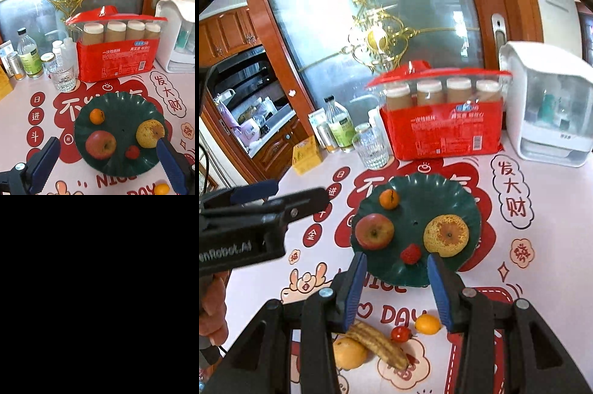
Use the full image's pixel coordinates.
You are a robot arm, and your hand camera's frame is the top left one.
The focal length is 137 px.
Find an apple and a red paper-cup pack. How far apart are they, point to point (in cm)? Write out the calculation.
Apple: at (100, 144), depth ≈ 27.1 cm
Red paper-cup pack: at (119, 60), depth ≈ 41.6 cm
Gap across the image ≈ 22.3 cm
Depth gap = 41.6 - 27.1 = 14.5 cm
Total distance = √(gap across the image² + depth gap²) = √(22.3² + 14.5²) = 26.6 cm
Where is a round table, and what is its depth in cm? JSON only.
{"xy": [3, 130], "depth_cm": 33.6}
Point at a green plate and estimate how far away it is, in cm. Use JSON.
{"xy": [121, 105], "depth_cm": 39.2}
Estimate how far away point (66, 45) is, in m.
0.42
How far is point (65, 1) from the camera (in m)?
0.39
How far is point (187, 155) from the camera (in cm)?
31.3
